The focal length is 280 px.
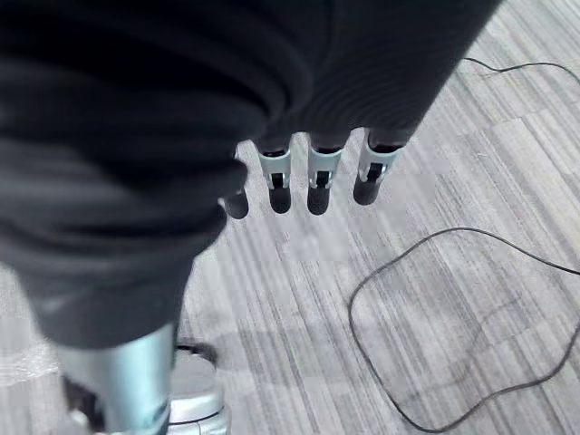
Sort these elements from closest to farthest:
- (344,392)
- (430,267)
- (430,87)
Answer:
1. (430,87)
2. (344,392)
3. (430,267)

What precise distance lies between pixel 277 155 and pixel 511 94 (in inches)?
36.73

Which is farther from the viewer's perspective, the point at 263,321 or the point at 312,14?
the point at 263,321

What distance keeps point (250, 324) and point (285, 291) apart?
0.331ft

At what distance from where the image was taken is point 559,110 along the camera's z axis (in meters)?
0.741

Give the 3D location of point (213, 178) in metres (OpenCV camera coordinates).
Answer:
(-0.013, -0.011, 0.059)

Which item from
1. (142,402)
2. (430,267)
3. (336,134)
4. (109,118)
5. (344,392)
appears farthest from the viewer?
(430,267)

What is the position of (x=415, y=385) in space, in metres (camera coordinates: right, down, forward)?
(0.285, 0.314, 0.585)

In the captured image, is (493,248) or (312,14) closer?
(312,14)

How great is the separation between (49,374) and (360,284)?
662mm

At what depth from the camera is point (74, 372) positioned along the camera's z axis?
11.8 cm

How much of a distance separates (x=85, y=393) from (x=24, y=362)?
0.620 meters

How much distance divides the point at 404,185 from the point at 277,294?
40.7 cm

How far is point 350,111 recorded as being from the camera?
0.086 m

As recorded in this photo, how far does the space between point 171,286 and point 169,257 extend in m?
0.021

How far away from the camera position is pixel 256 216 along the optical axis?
666 millimetres

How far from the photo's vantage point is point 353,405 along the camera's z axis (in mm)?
564

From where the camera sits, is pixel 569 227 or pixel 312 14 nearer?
pixel 312 14

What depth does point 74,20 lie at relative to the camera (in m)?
0.044

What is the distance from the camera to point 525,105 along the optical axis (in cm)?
74.8

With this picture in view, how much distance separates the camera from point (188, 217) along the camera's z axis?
0.199ft

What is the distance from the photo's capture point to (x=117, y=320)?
101 mm

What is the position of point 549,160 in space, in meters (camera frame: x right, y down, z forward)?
(0.681, -0.177, 0.704)
